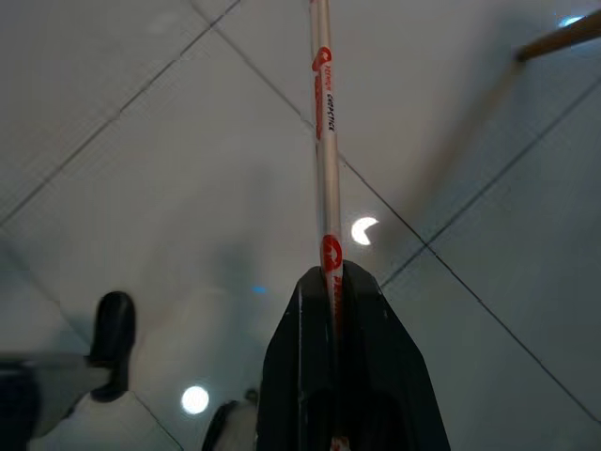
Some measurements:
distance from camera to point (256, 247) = 65 centimetres
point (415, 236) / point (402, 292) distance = 10 centimetres
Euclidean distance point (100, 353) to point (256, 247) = 31 centimetres
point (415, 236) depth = 66 centimetres
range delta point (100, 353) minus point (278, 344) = 55 centimetres
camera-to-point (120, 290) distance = 65 centimetres
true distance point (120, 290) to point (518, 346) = 70 centimetres
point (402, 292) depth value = 66 centimetres
